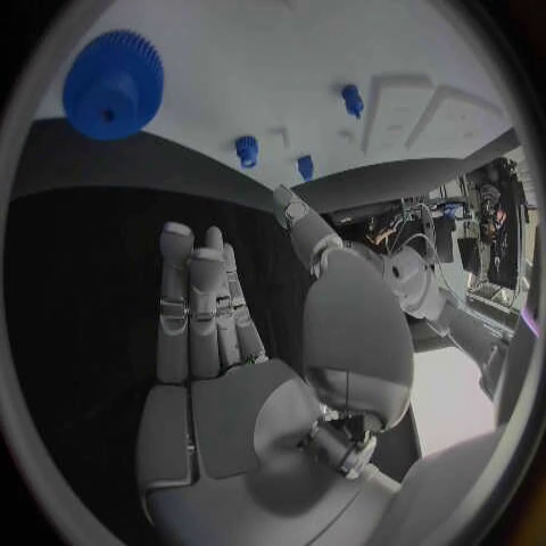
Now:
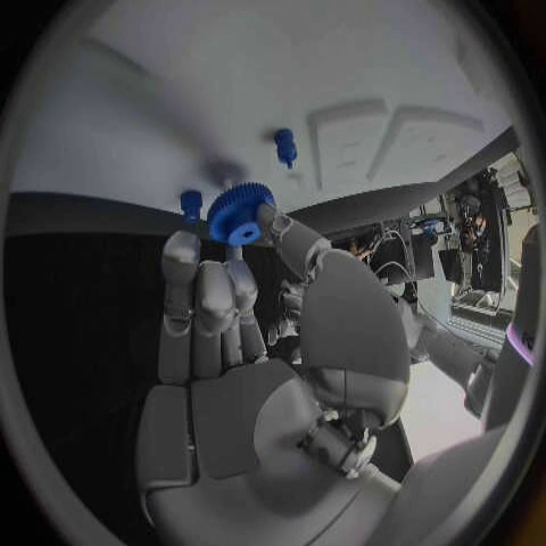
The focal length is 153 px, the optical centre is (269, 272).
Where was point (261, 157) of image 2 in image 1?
[324, 109]
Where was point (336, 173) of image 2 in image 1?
[381, 136]
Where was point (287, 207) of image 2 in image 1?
[329, 168]
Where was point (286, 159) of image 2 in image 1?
[354, 110]
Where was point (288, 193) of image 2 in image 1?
[337, 151]
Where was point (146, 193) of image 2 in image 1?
[201, 134]
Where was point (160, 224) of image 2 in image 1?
[200, 181]
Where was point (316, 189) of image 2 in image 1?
[361, 152]
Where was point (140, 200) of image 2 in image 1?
[192, 143]
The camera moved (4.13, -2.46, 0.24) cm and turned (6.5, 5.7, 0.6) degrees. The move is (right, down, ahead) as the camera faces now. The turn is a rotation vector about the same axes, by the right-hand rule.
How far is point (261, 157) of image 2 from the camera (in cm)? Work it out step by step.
Match in image 1: (324, 109)
Lens distortion: too large to triangulate
Depth by eye ≈ 11.0 cm
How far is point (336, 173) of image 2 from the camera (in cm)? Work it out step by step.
Match in image 1: (381, 136)
Lens distortion: too large to triangulate
Depth by eye ≈ 14.0 cm
